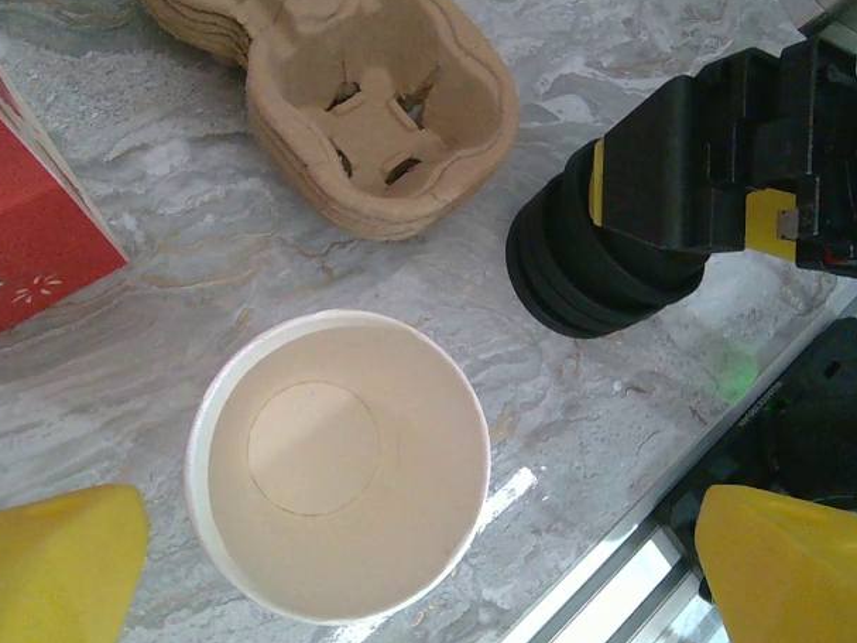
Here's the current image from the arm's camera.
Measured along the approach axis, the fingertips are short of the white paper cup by 5.4 in.
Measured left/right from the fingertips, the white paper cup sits 1.5 in to the left.
